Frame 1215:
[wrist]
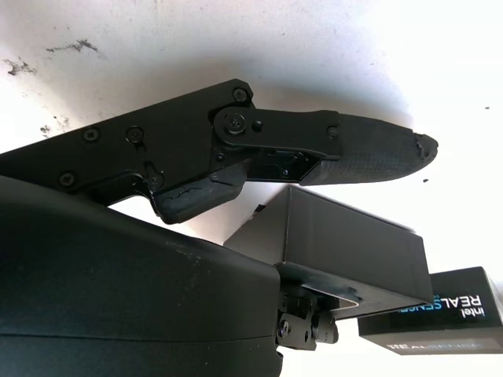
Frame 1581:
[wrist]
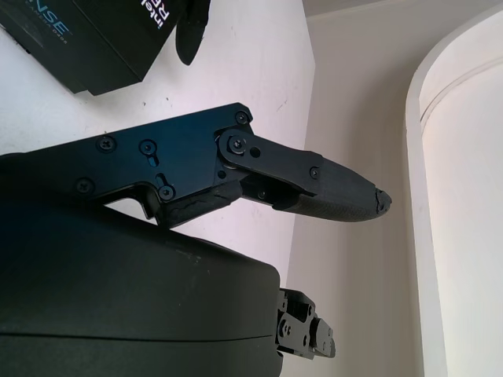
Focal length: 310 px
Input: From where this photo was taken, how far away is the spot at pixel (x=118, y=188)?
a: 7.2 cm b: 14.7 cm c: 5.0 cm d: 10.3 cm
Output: a
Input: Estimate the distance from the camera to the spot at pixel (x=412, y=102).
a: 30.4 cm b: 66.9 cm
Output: b
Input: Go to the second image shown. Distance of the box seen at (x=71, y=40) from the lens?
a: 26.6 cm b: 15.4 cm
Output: b
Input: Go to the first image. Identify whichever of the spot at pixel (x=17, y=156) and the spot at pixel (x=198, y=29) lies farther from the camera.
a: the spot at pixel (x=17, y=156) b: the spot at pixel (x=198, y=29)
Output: b
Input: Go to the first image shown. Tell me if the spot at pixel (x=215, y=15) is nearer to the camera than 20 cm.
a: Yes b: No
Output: a
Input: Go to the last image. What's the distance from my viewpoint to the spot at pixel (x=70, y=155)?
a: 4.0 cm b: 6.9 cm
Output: b
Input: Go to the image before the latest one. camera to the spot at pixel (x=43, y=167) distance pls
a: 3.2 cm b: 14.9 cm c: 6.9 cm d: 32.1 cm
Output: c
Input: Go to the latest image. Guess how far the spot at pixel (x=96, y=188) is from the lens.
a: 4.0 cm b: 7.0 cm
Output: b
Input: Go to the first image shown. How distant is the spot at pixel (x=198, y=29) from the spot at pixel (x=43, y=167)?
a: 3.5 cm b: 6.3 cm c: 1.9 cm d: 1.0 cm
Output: b
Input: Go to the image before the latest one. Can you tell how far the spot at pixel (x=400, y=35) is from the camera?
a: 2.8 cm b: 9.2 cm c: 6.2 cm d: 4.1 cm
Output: b
